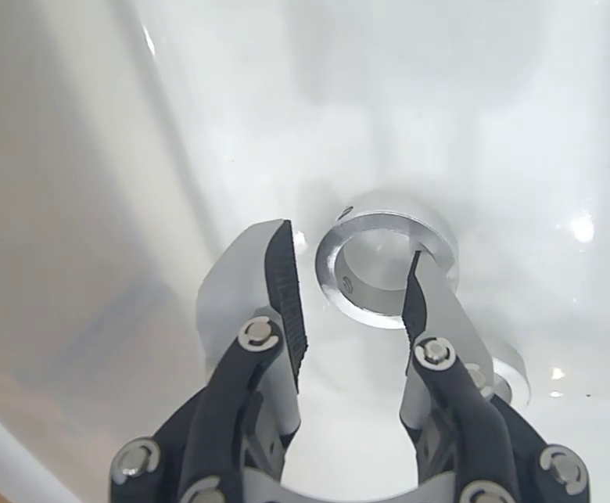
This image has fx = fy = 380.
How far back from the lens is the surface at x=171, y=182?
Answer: It's 15.1 cm away.
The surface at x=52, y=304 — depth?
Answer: I'd say 13.4 cm.
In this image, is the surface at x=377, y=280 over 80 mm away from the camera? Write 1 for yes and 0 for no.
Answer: 1
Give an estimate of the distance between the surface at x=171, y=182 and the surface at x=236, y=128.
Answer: It's about 3.7 cm.
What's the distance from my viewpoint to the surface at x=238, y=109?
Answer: 12.8 cm from the camera.
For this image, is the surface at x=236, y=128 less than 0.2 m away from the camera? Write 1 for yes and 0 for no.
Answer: 1
